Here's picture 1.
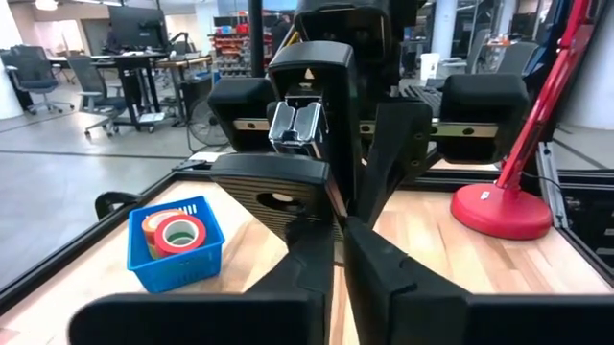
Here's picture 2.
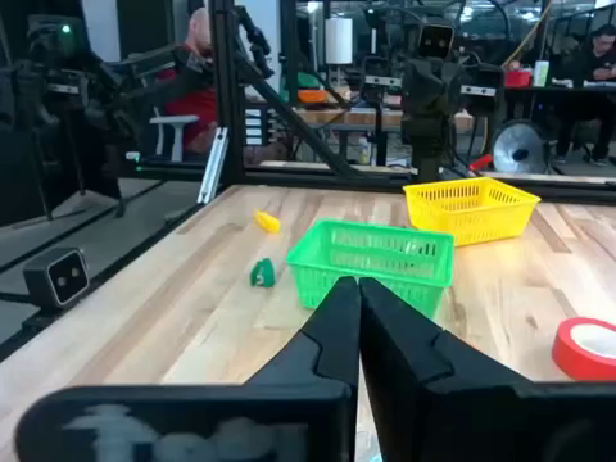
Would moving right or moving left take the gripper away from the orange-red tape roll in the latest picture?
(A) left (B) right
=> A
